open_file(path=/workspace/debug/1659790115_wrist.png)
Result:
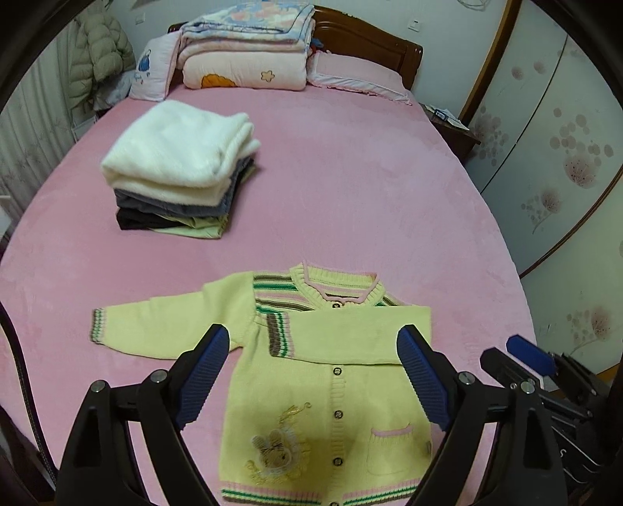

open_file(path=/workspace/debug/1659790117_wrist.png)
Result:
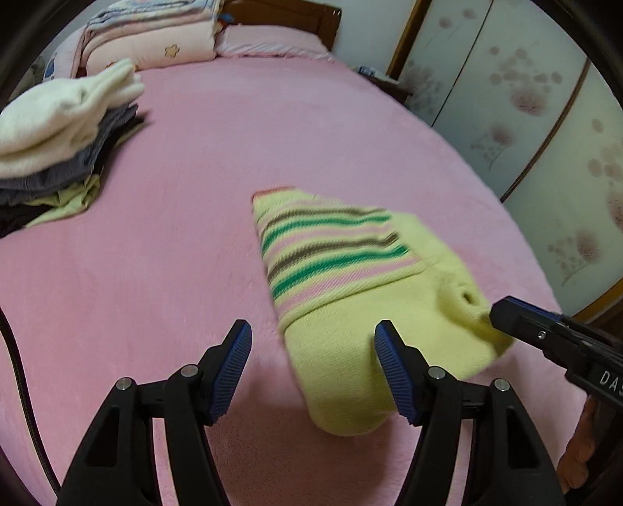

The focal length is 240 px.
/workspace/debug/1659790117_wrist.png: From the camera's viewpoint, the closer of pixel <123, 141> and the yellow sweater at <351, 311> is the yellow sweater at <351, 311>.
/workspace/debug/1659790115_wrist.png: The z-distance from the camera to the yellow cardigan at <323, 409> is 12 inches.
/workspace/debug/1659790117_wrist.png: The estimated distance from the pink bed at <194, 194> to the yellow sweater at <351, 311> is 8 inches.
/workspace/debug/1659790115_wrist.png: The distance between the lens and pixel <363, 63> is 42 inches.
